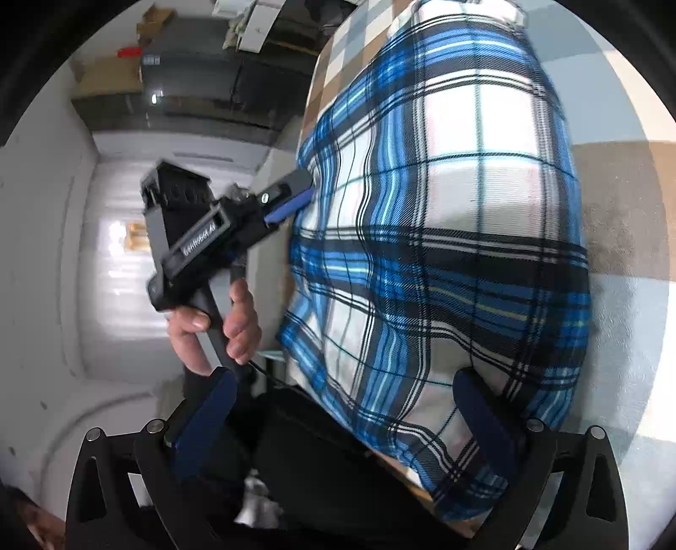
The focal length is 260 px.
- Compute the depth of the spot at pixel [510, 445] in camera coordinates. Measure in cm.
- Around 6.7 cm.
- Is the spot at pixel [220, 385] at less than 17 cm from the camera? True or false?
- True.
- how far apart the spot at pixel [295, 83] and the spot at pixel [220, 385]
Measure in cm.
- Around 187.1 cm.
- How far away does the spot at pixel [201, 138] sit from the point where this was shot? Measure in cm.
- Around 177.6 cm.
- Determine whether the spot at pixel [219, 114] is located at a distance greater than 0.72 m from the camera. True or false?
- True.
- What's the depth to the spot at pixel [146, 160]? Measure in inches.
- Around 73.5 in.
